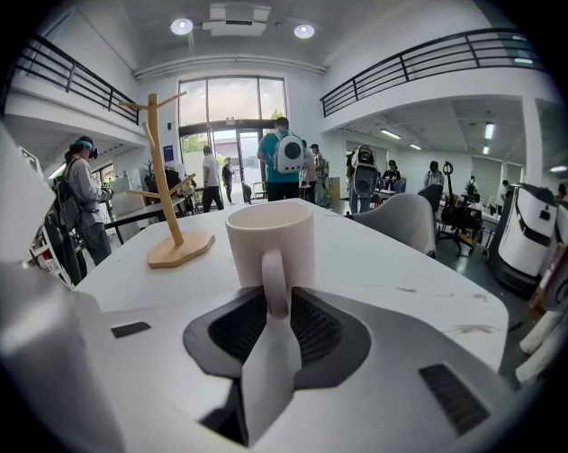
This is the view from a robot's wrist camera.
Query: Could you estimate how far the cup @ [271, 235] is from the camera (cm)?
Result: 10.2
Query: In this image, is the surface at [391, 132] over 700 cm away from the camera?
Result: No
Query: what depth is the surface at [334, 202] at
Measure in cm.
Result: 380.4
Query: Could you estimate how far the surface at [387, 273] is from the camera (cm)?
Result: 15.7
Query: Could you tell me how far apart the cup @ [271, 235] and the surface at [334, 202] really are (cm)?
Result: 404.8
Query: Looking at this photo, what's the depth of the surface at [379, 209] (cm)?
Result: 71.3
